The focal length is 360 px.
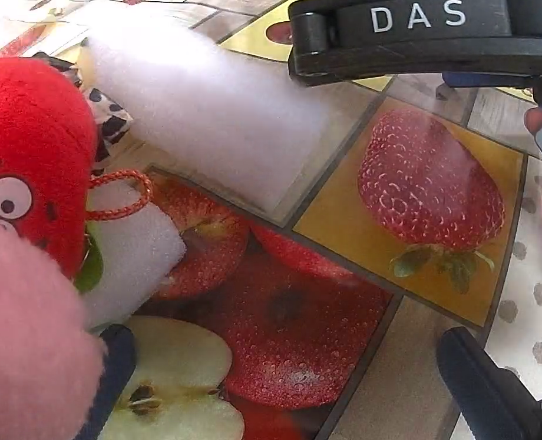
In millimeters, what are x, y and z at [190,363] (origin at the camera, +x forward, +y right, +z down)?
(109, -26, 46)

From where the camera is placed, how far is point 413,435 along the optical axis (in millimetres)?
90

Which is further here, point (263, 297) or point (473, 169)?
point (473, 169)

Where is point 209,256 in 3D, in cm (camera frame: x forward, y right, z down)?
(13.2, -2.3, 1.3)

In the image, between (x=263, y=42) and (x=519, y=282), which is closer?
(x=519, y=282)

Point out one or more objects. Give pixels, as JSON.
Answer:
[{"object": "larger white foam block", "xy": [204, 107]}]

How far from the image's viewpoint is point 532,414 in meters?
0.057

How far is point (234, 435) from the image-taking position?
95 mm

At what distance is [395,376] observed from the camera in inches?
4.04

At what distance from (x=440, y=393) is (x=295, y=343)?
51 millimetres

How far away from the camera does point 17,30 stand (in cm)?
32.9

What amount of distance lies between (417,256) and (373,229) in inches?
0.80

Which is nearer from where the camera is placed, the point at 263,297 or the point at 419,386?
the point at 419,386

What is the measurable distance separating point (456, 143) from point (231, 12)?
20.9 centimetres

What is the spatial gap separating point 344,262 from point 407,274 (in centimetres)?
2.4

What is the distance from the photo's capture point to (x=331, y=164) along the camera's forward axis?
0.511ft

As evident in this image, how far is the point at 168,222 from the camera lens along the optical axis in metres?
0.117

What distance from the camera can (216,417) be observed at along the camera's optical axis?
0.098 m
